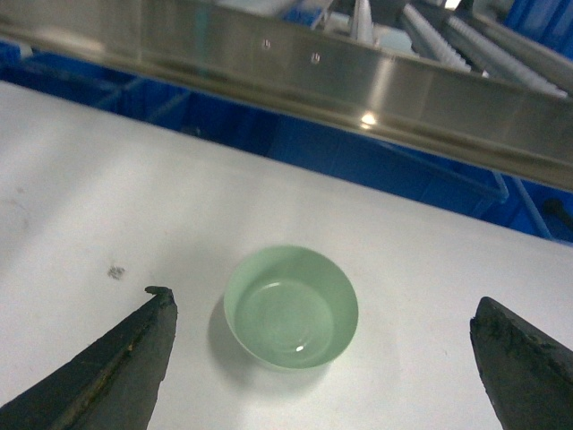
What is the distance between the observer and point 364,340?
13.64 inches

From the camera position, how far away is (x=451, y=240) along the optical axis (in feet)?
1.547

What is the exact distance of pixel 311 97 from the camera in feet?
1.376

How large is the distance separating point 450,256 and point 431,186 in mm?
279

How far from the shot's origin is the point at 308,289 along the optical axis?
0.370 metres

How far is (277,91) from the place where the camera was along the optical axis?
42.1cm

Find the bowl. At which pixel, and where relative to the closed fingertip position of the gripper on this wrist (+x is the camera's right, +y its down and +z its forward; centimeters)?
[292,307], offset (-1.1, 6.1, 25.5)

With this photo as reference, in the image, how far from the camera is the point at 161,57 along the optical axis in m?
0.419

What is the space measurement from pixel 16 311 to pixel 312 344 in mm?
260

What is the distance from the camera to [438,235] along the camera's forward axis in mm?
473

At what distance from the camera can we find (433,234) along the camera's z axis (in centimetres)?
47.2

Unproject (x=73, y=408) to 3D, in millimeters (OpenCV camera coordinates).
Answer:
(-38, 32, 61)

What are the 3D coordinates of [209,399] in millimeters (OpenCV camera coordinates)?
(-68, 142, 287)

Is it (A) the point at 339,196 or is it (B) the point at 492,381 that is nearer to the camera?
(B) the point at 492,381

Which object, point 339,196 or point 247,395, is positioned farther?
point 339,196

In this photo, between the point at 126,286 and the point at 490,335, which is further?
the point at 126,286

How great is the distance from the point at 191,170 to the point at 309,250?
20.6 cm

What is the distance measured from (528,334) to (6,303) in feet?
1.249
